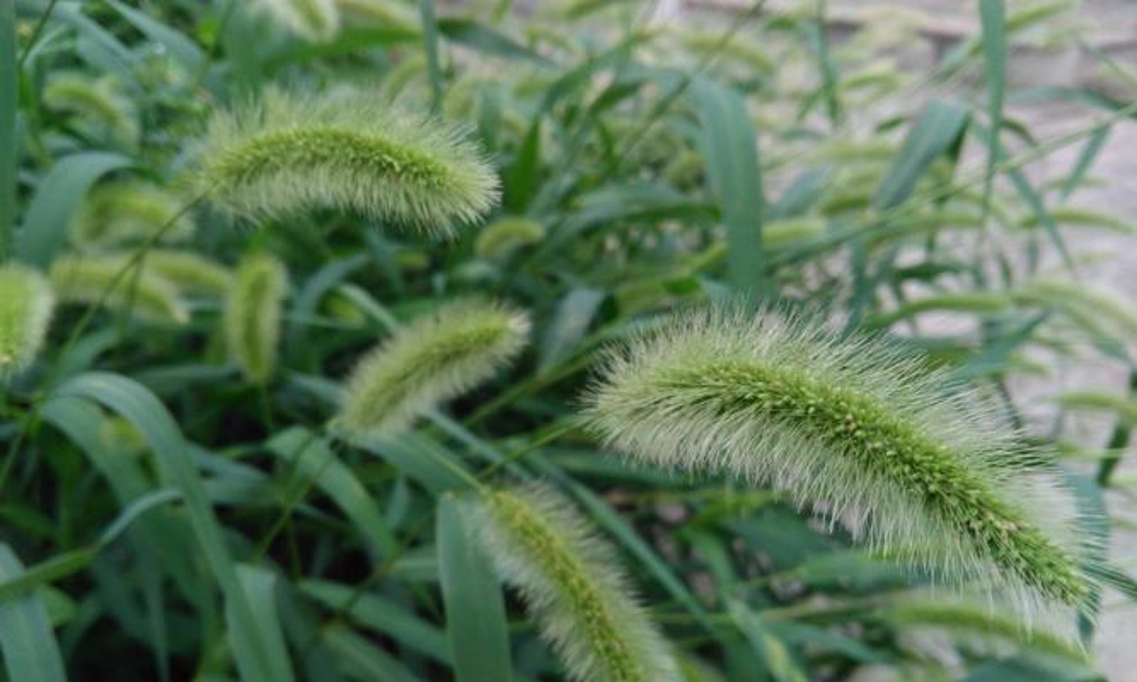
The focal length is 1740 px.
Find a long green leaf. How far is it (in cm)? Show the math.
Pixel: (735, 183)
Opposite edges: (715, 82), (756, 302)
Size in the image = sqrt((756 - 715)^2 + (302 - 82)^2) = 224 px
Actual size: about 5.3 cm
Distance from the camera = focal length * actual size / size in the image = 1740 * 5.3 / 224 = 41.2 cm
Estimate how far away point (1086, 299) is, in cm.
45.2
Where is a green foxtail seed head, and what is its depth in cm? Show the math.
Pixel: (848, 445)
Opposite edges: (619, 350), (1079, 548)
Size in the image = sqrt((1079 - 619)^2 + (548 - 350)^2) = 501 px
Actual size: about 7.7 cm
Distance from the camera = focal length * actual size / size in the image = 1740 * 7.7 / 501 = 26.7 cm
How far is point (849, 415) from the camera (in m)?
0.266
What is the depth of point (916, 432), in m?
0.262
